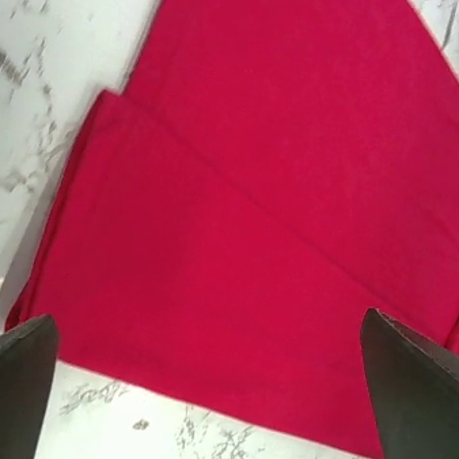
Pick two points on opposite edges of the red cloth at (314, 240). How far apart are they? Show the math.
Real span ~ 31.9 cm
Edges: (247, 420), (405, 0)
Span in pixels = sqrt((405 - 247)**2 + (420 - 0)**2) = 449 px
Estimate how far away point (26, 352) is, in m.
0.125
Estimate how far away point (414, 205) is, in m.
0.428
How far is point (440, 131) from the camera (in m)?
0.439
